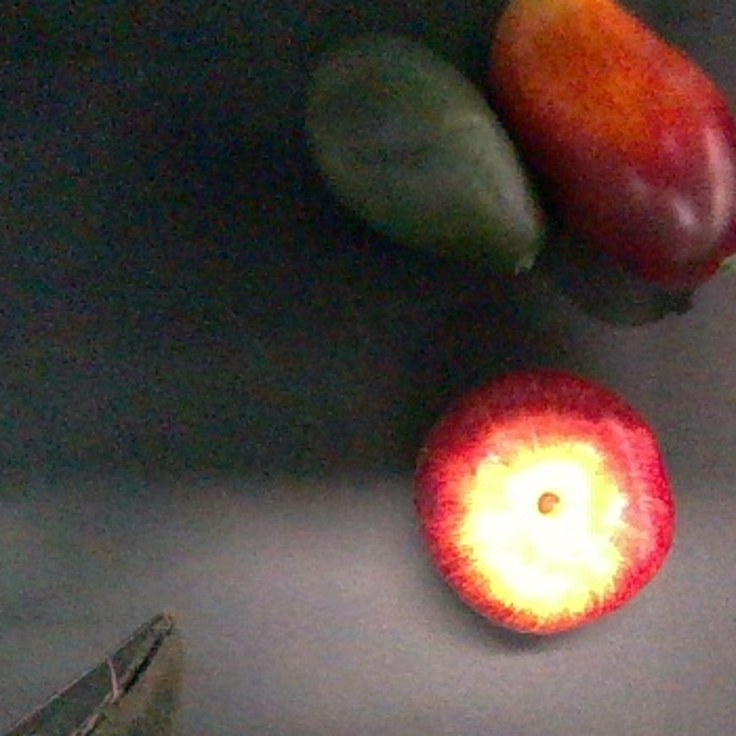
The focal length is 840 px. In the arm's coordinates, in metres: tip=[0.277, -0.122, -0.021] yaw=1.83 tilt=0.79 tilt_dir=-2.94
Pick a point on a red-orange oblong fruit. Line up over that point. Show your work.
Red-orange oblong fruit: at (631, 137)
Spot straight below the gripper: (437, 678)
Gap right in the image ≈ 0.055 m
Gap up in the image ≈ 0.168 m
Image right, in the arm's axes = (cos(yaw), sin(yaw)) = (cos(1.83), sin(1.83)) = (-0.256, 0.967)
Image up, in the arm's axes = (-sin(yaw), cos(yaw)) = (-0.967, -0.256)
Move = gap right · image right + gap up · image up = 0.055 · (-0.256, 0.967) + 0.168 · (-0.967, -0.256) = (-0.177, 0.010) m
Goal = tip + move = (0.277, -0.122) + (-0.177, 0.010) = (0.100, -0.112) m
Length of the move = √((-0.177)² + 0.010²) = 0.177 m
Lined up before the move (within 0.02 m)? 0.177 ≥ 0.02, so no
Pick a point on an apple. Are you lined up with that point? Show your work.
Apple: at (543, 486)
Spot straight below the gripper: (437, 678)
Gap right in the image ≈ 0.025 m
Gap up in the image ≈ 0.050 m
Image right, in the arm's axes = (cos(yaw), sin(yaw)) = (cos(1.83), sin(1.83)) = (-0.256, 0.967)
Image up, in the arm's axes = (-sin(yaw), cos(yaw)) = (-0.967, -0.256)
Move = gap right · image right + gap up · image up = 0.025 · (-0.256, 0.967) + 0.050 · (-0.967, -0.256) = (-0.055, 0.011) m
Goal = tip + move = (0.277, -0.122) + (-0.055, 0.011) = (0.222, -0.111) m
Length of the move = √((-0.055)² + 0.011²) = 0.056 m
Lined up (within 0.02 m)? 0.056 ≥ 0.02, so no
